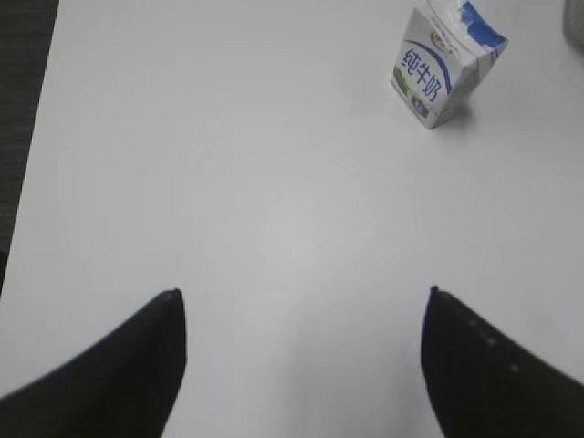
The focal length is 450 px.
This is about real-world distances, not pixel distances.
Euclidean the point at (575, 340)–the point at (306, 343) ... 20.6 centimeters.
Euclidean the point at (557, 295)–the point at (441, 224) ... 10.2 centimeters.
Euclidean the point at (126, 125)–the point at (577, 198) ... 39.7 centimeters.
